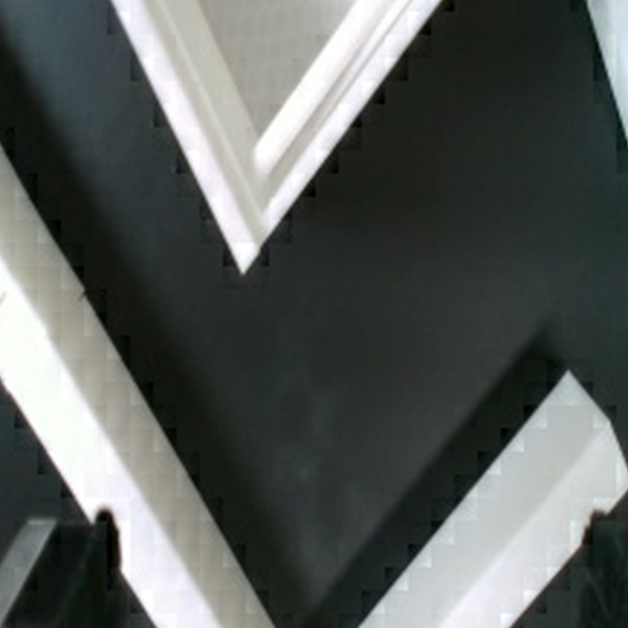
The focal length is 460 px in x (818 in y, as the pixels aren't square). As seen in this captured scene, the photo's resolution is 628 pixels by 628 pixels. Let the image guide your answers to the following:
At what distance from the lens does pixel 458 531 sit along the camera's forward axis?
20.8 centimetres

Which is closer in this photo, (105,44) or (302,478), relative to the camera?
(105,44)

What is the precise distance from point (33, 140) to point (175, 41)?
0.302ft

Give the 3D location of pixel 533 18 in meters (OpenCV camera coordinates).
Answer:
(0.087, -0.065, 0.179)

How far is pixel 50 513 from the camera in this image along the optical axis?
0.211 m

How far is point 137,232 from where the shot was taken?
0.189 m

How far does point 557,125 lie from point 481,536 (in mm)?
102

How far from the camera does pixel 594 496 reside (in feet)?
0.594

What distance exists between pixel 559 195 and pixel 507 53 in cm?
4.1

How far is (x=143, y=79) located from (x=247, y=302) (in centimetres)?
6.4

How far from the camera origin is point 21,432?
203 millimetres

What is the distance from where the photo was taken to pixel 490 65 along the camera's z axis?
0.597 feet

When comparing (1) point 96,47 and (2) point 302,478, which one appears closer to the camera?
(1) point 96,47

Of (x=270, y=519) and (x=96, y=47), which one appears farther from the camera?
(x=270, y=519)

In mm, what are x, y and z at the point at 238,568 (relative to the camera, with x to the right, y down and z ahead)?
(-35, 67, 216)

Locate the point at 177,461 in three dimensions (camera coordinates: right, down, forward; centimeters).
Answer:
(-6.0, 3.7, 20.4)

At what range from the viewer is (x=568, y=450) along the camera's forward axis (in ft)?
0.605

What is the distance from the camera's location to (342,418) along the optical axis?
206mm

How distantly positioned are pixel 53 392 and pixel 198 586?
70 mm

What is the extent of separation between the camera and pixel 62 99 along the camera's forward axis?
0.180 m

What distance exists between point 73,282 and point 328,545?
0.421ft
